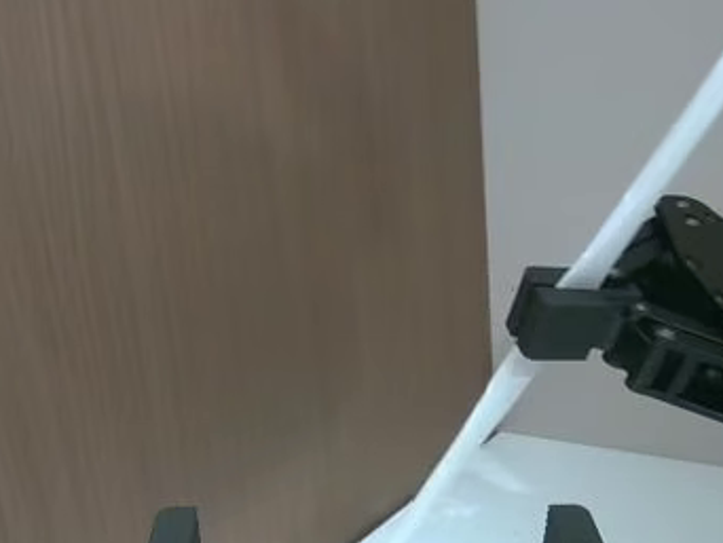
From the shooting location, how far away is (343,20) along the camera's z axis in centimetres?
62.7

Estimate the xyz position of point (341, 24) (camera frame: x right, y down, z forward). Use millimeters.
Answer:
(-15, -178, 625)

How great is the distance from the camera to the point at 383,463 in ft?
2.336

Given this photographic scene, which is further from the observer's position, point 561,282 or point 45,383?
point 45,383

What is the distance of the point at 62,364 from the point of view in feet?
1.451

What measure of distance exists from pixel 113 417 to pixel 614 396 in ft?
1.697

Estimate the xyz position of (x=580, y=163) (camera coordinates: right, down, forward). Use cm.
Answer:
(19.5, -9.4, 76.1)

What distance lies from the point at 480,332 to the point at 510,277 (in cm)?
6.6

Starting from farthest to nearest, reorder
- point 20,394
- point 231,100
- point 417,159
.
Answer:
point 417,159, point 231,100, point 20,394

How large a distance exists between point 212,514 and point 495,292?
400 mm

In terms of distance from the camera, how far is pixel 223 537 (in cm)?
55.2

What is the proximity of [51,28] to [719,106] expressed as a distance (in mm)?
348

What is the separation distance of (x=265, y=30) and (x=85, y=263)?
20.5 centimetres

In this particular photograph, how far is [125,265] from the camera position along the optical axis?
1.560ft

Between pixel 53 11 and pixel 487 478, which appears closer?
pixel 53 11

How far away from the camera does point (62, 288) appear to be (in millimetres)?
441

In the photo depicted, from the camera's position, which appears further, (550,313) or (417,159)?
(417,159)

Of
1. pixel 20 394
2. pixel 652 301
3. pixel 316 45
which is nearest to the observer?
pixel 652 301

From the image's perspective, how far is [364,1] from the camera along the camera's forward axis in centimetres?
64.7

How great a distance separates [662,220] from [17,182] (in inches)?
12.32

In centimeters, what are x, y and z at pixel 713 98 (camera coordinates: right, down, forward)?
(7.7, -3.7, 18.8)

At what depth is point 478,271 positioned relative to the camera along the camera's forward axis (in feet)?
2.728

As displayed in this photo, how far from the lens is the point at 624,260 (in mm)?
234
